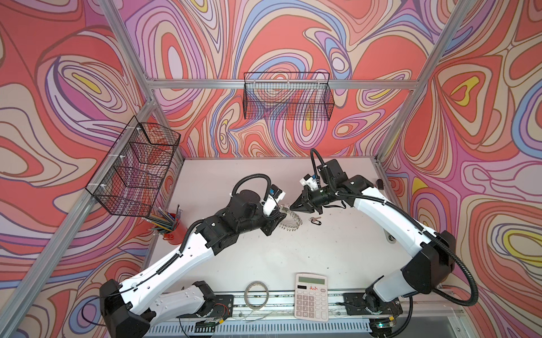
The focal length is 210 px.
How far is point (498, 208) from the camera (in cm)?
61.9
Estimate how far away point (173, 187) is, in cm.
113.9
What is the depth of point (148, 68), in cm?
88.2
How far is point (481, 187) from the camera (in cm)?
65.6
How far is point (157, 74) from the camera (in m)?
0.90
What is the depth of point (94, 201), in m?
0.62
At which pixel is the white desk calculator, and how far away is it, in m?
(311, 302), 0.740 m
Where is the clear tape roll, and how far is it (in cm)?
(250, 306), 72.8 cm
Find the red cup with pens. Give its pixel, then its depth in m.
(163, 221), 0.852 m
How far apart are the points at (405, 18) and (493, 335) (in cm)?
110.8
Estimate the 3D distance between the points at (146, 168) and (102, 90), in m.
0.35
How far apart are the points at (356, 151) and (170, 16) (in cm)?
111.4
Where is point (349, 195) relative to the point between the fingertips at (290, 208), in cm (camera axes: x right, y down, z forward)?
14.4, -6.0, -18.3
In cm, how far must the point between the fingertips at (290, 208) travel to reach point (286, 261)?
25.7
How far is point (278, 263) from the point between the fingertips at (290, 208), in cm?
26.9
